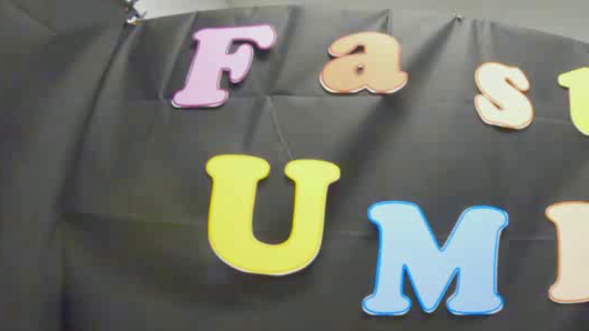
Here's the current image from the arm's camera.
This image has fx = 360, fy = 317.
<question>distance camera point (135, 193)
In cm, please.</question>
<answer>97.0</answer>
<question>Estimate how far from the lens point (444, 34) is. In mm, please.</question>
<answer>953</answer>
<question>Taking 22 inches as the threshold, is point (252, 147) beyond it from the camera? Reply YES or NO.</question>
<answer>YES</answer>
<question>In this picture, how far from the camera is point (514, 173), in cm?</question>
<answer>77.9</answer>
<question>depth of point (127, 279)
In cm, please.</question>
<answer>89.7</answer>
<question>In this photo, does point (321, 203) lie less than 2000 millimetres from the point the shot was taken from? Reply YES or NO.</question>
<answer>YES</answer>
